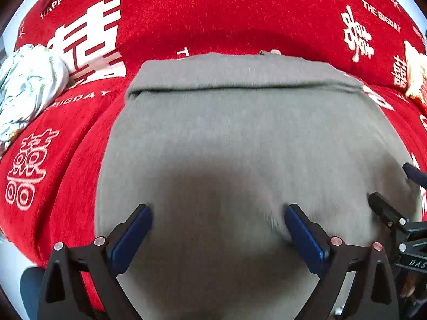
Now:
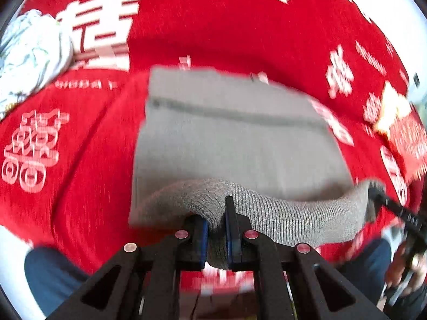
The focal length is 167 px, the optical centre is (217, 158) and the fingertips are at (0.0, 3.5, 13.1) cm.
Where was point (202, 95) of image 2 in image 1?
[195, 75]
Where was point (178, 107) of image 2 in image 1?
[164, 91]
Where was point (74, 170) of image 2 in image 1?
[58, 181]
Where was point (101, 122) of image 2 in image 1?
[90, 129]
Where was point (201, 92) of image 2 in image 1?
[194, 71]
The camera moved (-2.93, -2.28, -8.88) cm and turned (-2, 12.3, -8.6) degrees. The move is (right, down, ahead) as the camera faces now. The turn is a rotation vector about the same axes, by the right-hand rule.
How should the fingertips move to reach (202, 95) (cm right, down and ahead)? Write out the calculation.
Same point in image 1: (195, 75)
Lens distortion: too large to triangulate
Depth: about 31.9 cm
Right of the camera: about -3.1 cm
Down from the camera: about -12.6 cm
Offset = (right, down, depth) - fingertips = (-3.1, -12.6, 31.9) - (0.0, 3.5, 13.1) = (-3.1, -16.1, 18.8) cm
Between the fingers? no
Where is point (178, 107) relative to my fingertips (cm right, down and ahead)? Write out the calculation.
Same point in image 1: (164, 91)
Lens distortion: small
With the camera's turn undone = (164, 91) rotated by (2, -12.3, 8.6) degrees = (133, 67)
Disparity in x = 133 - 178 = -45 px
Pixels from centre = 133 - 217 = -84 px
Depth = (focal length * move right - pixels from centre * move ahead) / disparity = (167 * (-2.93) - (-84) * (-8.88)) / (-45) = (-489.31 - 745.92) / (-45) = -1235.23 / (-45) = 27.4 cm
Right of the camera: about -6.8 cm
Down from the camera: about -8.8 cm
Offset = (right, down, depth) - fingertips = (-6.8, -8.8, 27.4) - (0.0, 3.5, 13.1) = (-6.8, -12.3, 14.3) cm
Between the fingers? no
